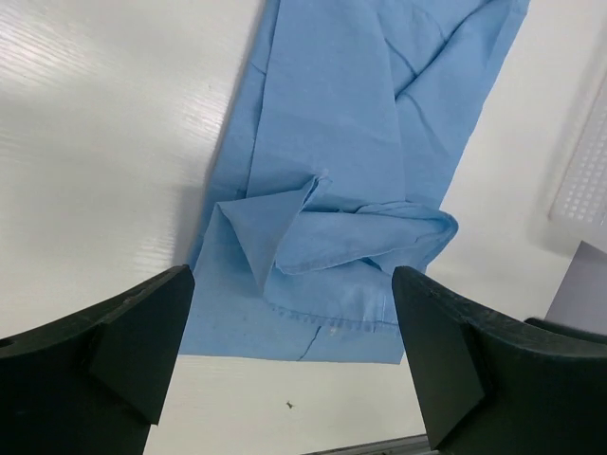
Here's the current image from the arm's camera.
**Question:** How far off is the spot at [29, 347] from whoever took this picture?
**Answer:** 72 millimetres

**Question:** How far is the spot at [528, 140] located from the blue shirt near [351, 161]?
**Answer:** 311 millimetres

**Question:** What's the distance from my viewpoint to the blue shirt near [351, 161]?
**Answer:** 309 millimetres

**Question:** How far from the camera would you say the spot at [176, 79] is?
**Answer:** 241 millimetres

